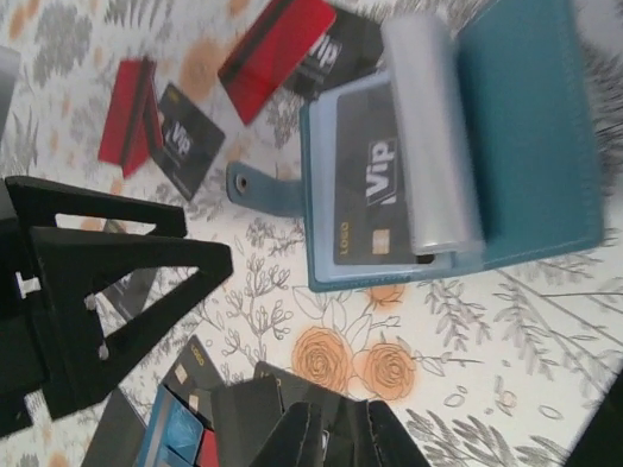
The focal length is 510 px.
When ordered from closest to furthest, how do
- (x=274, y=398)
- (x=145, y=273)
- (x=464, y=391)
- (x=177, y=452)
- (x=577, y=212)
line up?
(x=577, y=212) < (x=464, y=391) < (x=274, y=398) < (x=177, y=452) < (x=145, y=273)

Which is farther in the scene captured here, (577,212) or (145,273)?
(145,273)

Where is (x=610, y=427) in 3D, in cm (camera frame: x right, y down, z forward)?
(10.8, 7.0, 17.6)

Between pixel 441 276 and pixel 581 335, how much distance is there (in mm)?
60

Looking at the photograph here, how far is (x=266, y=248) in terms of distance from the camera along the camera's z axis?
0.297m

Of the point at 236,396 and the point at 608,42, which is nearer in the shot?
the point at 608,42

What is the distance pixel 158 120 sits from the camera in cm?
38.4

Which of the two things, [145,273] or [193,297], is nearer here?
[193,297]

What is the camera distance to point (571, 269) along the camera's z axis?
191 millimetres

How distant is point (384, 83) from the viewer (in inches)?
9.45

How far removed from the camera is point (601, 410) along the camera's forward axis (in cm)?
17.8

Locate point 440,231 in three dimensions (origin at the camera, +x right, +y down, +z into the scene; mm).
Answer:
(47, -1, 185)

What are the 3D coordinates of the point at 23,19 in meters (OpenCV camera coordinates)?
(-0.319, -0.237, 0.582)

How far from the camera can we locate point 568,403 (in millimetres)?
186

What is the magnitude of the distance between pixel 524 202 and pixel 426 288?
0.222 ft

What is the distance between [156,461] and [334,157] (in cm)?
23.0

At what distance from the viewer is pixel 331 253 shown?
0.250m

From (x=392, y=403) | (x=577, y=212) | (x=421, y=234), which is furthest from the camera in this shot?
(x=392, y=403)

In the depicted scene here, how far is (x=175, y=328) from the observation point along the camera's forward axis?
1.125ft

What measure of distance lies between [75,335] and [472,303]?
0.509 ft

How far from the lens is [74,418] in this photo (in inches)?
16.22

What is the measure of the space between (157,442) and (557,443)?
25.2 centimetres

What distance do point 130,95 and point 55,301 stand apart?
11.09 inches
